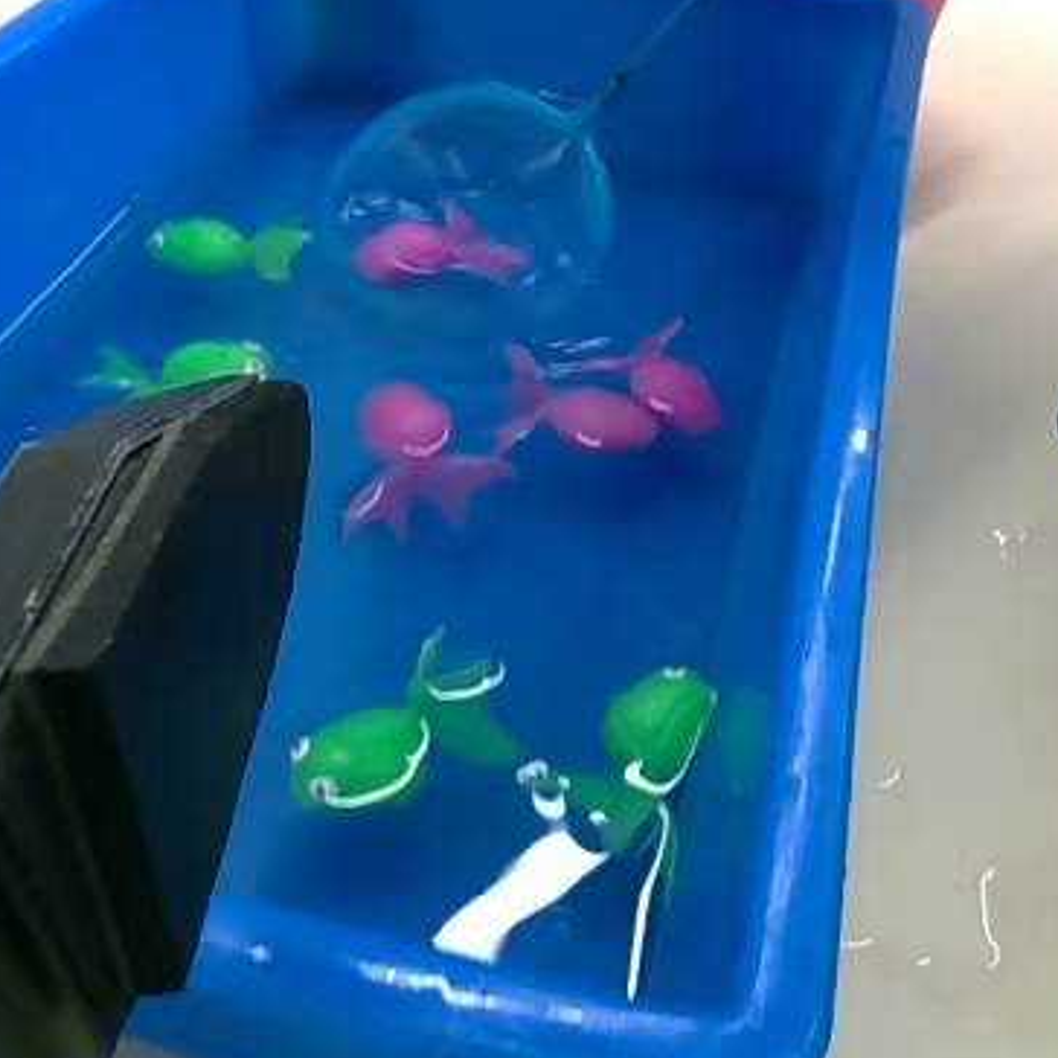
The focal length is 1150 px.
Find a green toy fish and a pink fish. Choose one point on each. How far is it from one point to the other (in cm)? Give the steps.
Green toy fish: pixel (199, 245), depth: about 27.2 cm
Pink fish: pixel (405, 251), depth: about 28.2 cm
Difference in the image plane: about 4.8 cm
Depth difference = 28.2 - 27.2 = 1.0 cm
Straight-line distance = sqrt(difference in the image plane^2 + depth difference^2) = sqrt(4.8^2 + 1.0^2) = 4.9 cm
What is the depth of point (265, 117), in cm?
31.1
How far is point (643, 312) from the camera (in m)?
0.286
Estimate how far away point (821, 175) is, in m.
0.319
